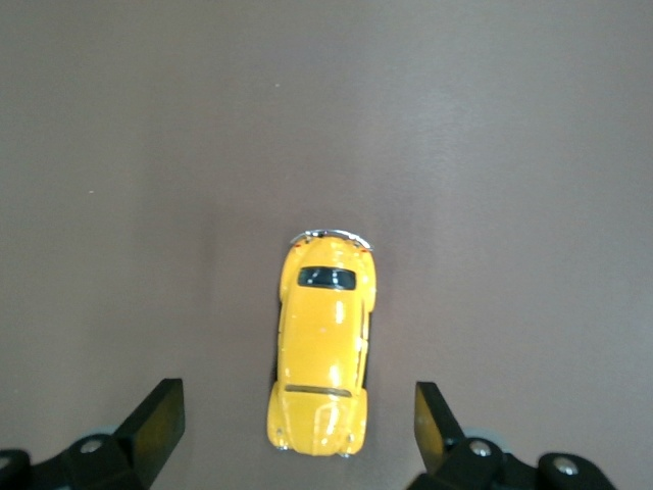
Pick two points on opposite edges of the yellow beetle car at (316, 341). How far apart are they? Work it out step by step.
Physical size ~ 4.1 cm
Opposite edges: (278, 339), (367, 345)
Size in the image = sqrt((367 - 278)**2 + (345 - 339)**2) = 89 px
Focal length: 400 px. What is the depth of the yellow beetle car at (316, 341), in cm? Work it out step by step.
Depth = focal length * physical size / size in the image = 400 * 4.1 / 89 = 18.4 cm
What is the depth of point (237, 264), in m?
0.21
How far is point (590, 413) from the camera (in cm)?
20.4
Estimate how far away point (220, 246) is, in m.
0.21
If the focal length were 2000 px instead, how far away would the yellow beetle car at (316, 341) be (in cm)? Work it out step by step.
Depth = focal length * physical size / size in the image = 2000 * 4.1 / 89 = 92.1 cm
